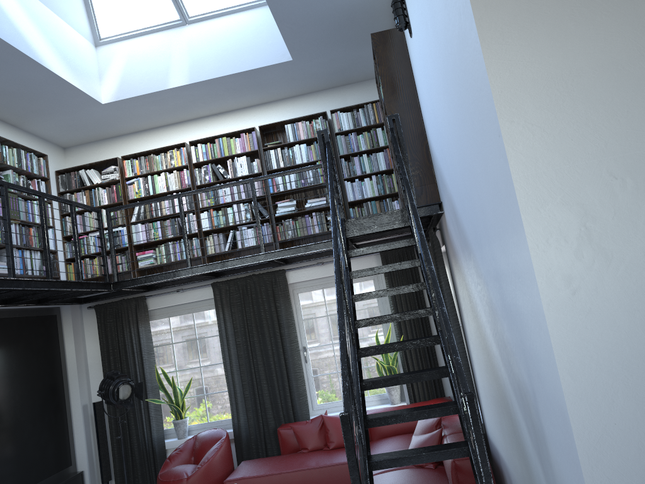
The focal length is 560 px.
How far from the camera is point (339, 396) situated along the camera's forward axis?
671cm

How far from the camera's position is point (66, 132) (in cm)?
696

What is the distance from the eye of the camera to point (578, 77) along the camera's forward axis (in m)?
2.11

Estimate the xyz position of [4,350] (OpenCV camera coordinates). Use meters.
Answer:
(-3.30, 1.36, 5.79)

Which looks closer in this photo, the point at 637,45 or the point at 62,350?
the point at 637,45

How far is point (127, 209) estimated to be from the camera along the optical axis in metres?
7.02

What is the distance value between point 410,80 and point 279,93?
2460mm

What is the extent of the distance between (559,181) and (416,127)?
2830mm

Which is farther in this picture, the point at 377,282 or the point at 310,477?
the point at 377,282

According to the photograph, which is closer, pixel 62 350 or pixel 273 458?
pixel 273 458

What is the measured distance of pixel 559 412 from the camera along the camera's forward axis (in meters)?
2.08

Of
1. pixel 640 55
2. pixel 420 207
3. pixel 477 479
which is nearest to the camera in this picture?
pixel 640 55

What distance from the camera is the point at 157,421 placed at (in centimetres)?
671

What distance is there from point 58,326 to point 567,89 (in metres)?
6.47

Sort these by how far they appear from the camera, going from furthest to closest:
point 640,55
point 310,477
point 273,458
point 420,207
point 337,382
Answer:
point 337,382, point 273,458, point 310,477, point 420,207, point 640,55

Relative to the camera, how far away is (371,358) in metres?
6.72

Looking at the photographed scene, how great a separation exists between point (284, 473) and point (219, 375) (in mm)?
1791

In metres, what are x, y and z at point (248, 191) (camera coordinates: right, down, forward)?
(-0.90, -0.34, 6.78)

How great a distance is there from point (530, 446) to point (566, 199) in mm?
1444

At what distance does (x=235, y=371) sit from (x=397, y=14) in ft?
14.5

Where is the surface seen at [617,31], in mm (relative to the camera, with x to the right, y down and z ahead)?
(1119, -712, 2117)

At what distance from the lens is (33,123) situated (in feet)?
21.4

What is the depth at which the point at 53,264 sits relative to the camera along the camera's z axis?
630 centimetres
